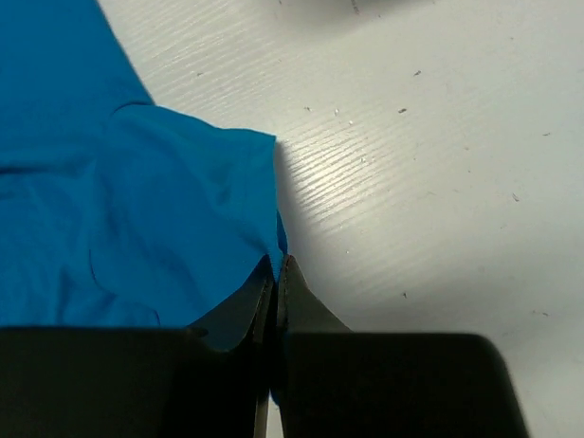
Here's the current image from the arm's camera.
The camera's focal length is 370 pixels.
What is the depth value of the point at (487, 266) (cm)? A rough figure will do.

19

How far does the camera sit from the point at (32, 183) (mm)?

229

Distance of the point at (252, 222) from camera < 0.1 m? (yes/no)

no

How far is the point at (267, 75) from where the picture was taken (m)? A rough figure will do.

0.21

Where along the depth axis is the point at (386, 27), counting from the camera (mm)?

206

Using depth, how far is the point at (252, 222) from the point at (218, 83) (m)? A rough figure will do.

0.09

